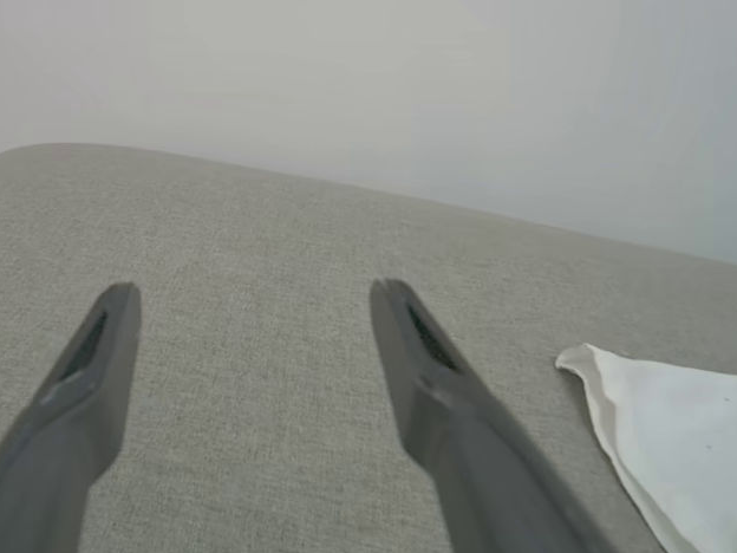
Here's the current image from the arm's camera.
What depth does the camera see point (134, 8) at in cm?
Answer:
51.2
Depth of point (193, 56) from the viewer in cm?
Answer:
54.4
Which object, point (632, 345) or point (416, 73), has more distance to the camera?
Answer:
point (416, 73)
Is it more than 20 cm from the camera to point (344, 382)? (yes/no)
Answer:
Yes.
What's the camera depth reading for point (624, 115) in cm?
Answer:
60.9
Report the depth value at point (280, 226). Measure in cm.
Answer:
39.4
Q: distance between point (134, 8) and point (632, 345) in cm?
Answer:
49.5
